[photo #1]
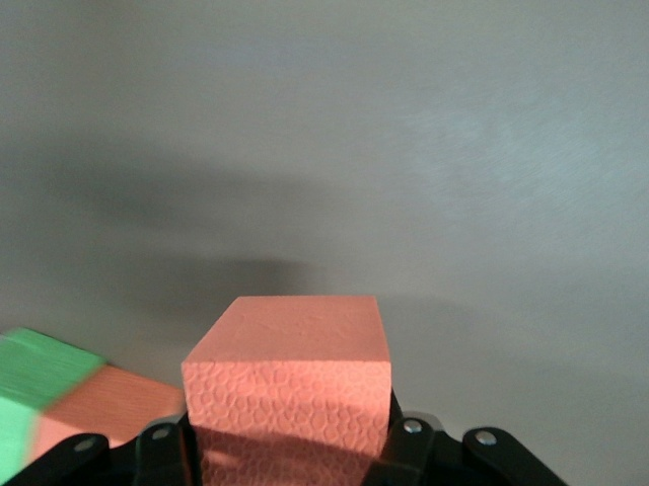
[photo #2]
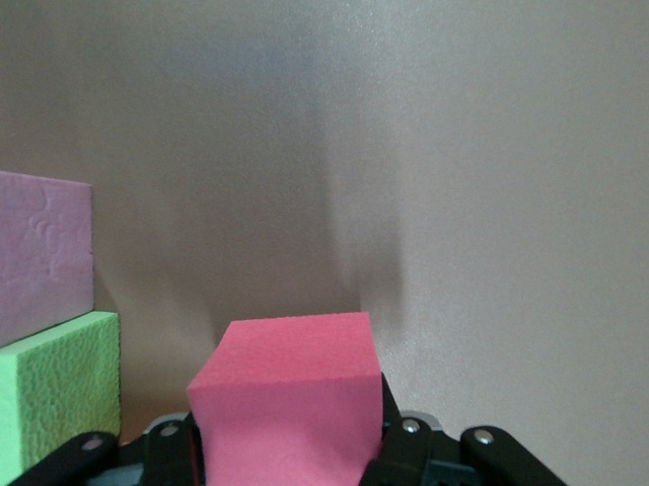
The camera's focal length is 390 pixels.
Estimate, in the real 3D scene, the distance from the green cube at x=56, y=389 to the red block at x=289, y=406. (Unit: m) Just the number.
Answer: 0.097
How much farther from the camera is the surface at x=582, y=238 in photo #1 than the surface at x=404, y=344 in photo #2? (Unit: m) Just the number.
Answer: 0.048
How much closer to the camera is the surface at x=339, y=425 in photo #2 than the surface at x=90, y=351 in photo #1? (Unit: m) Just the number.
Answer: 0.155
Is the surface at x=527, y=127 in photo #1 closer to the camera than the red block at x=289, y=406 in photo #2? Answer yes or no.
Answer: No
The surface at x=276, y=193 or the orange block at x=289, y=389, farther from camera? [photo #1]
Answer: surface at x=276, y=193
